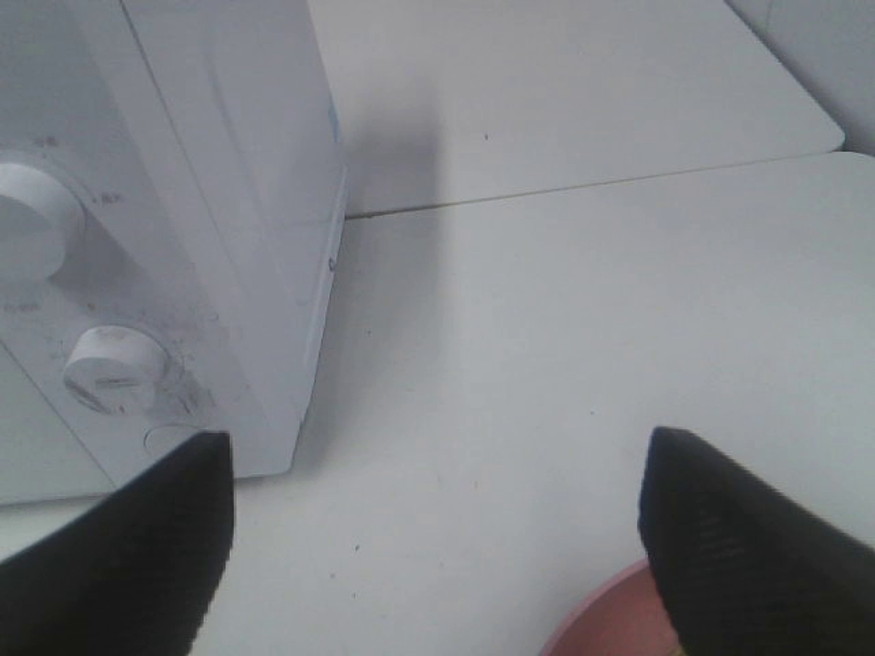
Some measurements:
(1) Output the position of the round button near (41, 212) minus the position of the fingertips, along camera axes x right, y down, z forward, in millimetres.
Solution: (-131, -60, 107)
